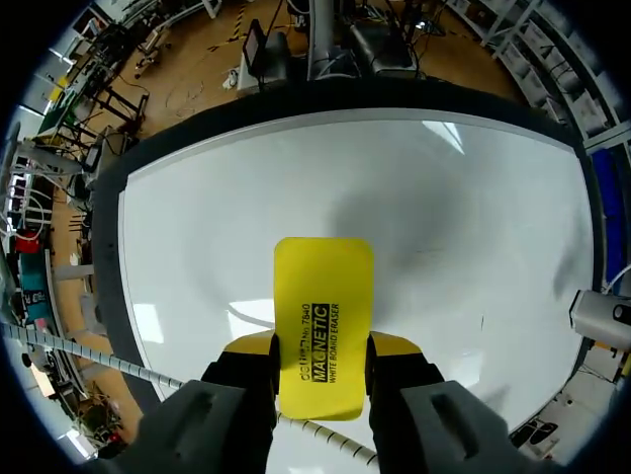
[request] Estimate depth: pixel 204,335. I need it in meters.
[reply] 0.192 m
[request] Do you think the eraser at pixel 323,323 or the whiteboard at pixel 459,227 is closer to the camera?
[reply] the eraser
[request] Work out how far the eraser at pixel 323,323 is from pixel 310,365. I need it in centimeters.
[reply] 2.3 cm
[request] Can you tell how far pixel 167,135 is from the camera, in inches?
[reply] 8.6 in
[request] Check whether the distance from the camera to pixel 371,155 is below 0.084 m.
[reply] no
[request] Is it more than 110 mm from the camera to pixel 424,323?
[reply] yes
